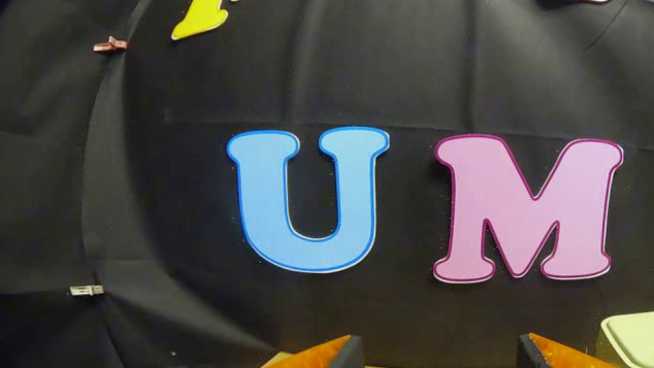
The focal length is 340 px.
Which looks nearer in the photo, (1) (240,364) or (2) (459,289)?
(2) (459,289)

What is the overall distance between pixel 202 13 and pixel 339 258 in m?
0.774

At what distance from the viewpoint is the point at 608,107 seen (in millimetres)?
428

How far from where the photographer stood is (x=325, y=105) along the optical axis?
0.603 m

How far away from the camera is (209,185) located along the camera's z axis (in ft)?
2.277

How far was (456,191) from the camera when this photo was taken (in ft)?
1.729

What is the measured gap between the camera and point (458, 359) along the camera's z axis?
1.960ft

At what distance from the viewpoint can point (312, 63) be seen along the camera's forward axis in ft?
2.019

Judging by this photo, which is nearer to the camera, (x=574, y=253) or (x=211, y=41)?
(x=574, y=253)

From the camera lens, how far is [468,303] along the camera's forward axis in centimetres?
55.2

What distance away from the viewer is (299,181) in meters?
0.622

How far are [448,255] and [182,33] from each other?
897 mm

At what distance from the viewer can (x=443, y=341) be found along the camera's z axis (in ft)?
1.958

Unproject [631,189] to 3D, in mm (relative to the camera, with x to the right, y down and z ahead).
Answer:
(549, 6, 413)

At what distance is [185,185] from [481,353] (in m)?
0.782

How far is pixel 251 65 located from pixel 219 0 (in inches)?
11.70

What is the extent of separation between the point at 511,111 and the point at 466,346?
1.833ft

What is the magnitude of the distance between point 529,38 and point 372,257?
22.09 inches

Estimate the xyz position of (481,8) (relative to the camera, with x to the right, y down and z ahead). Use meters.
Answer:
(0.266, -0.397, 0.507)

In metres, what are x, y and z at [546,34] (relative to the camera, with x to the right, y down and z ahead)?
(0.386, -0.338, 0.465)

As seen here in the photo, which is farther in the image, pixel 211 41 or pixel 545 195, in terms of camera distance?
pixel 211 41
